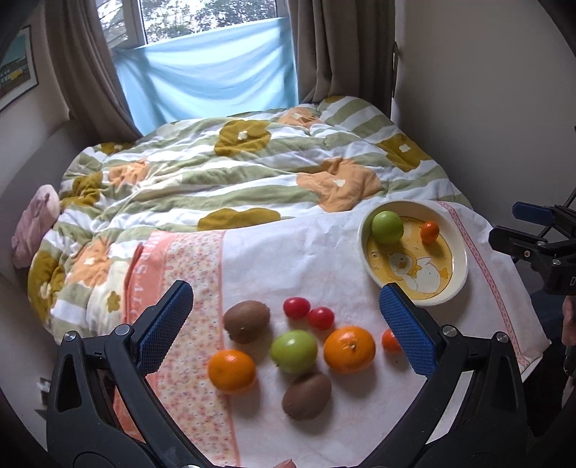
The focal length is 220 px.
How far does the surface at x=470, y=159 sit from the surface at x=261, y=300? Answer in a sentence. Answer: Between the surface at x=261, y=300 and the surface at x=470, y=159, the distance is 101.6cm.
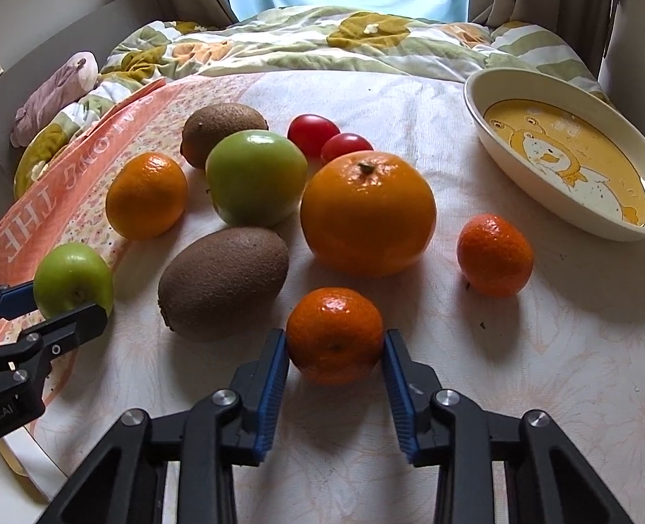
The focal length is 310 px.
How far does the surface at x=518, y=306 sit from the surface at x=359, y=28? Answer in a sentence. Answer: Between the surface at x=359, y=28 and the surface at x=518, y=306, the distance is 95.0cm.
